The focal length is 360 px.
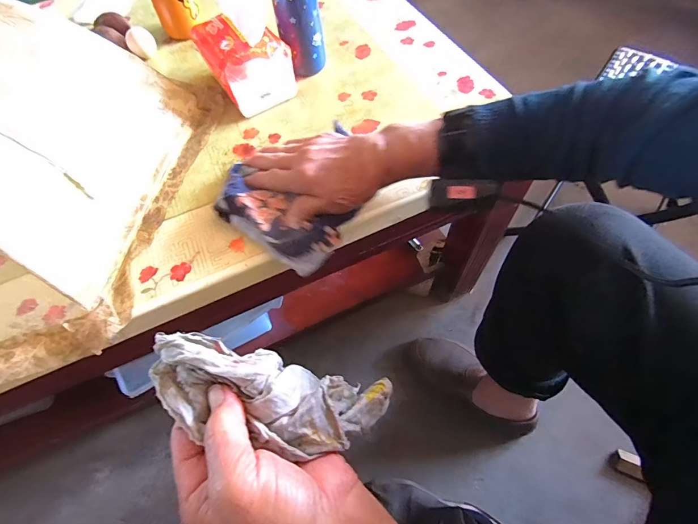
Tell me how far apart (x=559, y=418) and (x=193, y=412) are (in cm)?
79.4

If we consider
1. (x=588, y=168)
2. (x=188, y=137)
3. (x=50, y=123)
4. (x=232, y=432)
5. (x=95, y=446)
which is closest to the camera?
(x=232, y=432)

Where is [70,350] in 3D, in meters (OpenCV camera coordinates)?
(-0.291, 0.093, 0.374)

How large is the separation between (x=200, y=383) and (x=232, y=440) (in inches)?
1.85

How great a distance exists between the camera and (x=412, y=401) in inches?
31.10

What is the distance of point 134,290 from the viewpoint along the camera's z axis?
39.5 cm

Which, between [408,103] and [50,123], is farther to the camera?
[408,103]

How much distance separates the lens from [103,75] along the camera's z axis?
0.432 m

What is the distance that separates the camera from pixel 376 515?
0.738 ft

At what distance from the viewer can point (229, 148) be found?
0.498m

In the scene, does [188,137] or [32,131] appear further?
[188,137]

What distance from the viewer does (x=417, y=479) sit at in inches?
27.44

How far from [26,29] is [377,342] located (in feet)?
2.443

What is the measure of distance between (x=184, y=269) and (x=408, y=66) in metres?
0.445

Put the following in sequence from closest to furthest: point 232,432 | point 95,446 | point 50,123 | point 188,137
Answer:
point 232,432 → point 50,123 → point 188,137 → point 95,446

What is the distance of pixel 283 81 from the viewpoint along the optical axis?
0.512 meters

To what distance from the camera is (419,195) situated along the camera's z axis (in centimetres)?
43.9

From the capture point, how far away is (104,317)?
0.366 m

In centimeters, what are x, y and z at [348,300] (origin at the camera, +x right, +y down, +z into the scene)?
(-0.1, 8.5, 78.5)

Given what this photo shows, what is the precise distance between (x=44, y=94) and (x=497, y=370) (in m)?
0.688

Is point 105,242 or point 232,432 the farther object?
point 105,242

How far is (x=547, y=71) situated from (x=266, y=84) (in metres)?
1.411

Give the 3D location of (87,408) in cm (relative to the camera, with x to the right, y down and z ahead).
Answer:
(-50.6, 28.2, 69.2)
